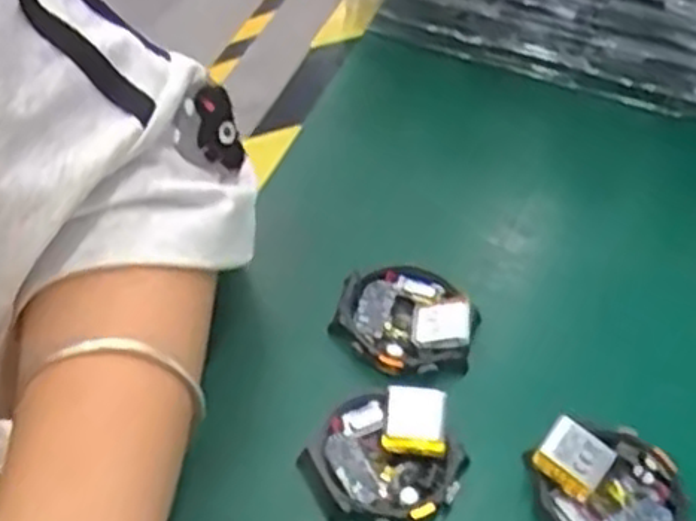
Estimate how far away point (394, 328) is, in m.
0.346
